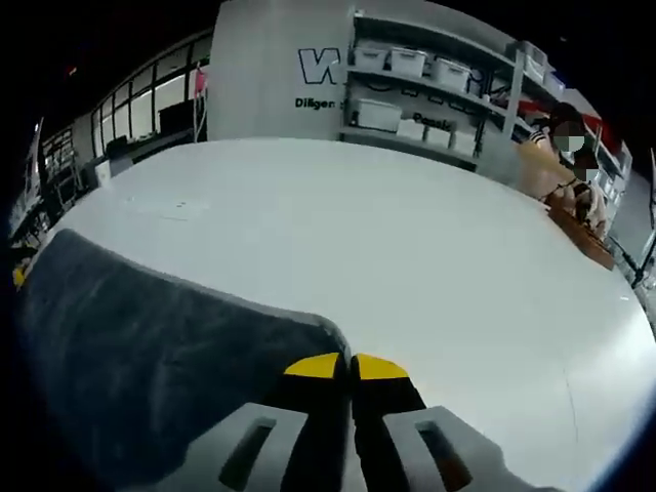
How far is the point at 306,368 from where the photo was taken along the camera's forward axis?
3.48 inches

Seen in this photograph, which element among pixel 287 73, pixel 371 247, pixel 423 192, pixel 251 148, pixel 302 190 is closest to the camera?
pixel 371 247

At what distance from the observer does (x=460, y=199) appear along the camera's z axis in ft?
1.24

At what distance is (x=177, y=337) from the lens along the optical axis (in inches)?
4.23

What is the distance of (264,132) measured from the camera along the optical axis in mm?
2165

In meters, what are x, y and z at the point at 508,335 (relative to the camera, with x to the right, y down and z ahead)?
(0.148, 0.070, 0.137)

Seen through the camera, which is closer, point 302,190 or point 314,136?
point 302,190

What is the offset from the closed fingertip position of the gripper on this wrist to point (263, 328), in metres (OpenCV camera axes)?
(-0.060, -0.008, 0.000)

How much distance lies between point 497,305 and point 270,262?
0.22 m

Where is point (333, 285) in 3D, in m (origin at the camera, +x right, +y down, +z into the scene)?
(-0.005, 0.024, 0.170)

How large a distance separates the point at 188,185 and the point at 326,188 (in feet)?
0.87

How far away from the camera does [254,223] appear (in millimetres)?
229

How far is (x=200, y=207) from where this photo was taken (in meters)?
0.25

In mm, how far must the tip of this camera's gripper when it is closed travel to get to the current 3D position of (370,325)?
20

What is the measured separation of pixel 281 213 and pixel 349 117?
7.339ft

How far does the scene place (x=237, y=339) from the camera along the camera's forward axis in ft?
0.39

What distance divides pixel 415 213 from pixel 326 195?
0.13 meters

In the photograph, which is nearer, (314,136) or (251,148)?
(251,148)

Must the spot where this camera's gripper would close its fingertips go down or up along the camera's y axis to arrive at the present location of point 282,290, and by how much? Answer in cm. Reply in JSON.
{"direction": "up", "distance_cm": 2.8}

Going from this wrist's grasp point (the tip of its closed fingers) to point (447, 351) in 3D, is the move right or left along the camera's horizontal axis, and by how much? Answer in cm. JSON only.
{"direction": "right", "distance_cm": 6.4}

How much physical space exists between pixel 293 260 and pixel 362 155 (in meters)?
0.47

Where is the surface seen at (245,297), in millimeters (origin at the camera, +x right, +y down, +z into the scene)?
(-70, 32, 149)

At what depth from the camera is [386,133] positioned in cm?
164.7

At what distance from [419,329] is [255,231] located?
0.18m

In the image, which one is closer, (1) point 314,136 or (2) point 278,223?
(2) point 278,223

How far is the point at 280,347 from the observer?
0.387 feet

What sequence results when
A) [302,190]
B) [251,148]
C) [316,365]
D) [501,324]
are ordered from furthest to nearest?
[251,148], [302,190], [501,324], [316,365]
